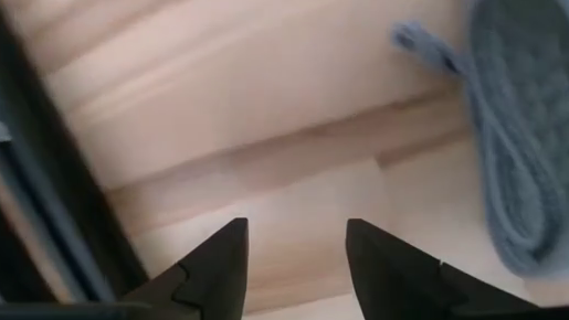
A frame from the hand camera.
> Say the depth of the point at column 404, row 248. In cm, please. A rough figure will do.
Roughly 8 centimeters.
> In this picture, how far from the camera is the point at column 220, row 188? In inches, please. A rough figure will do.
Roughly 5 inches.
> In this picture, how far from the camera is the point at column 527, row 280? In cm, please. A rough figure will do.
Roughly 12 centimeters.
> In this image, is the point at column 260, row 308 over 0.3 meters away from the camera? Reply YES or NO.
NO.
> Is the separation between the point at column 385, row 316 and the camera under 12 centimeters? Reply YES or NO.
YES.
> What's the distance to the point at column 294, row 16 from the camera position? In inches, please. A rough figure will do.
Roughly 4 inches.
